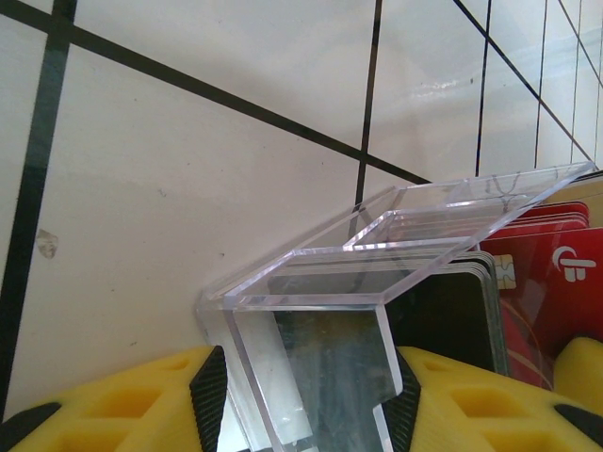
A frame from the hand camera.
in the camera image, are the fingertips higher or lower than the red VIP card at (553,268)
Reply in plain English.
In the camera image, the fingertips appear lower than the red VIP card at (553,268).
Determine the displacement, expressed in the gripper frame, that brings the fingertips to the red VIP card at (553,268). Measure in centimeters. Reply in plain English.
Go 6.5 centimeters to the right, 2.0 centimeters up and 1.4 centimeters forward.
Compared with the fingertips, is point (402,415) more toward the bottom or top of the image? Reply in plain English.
Point (402,415) is closer to the bottom edge than the fingertips.
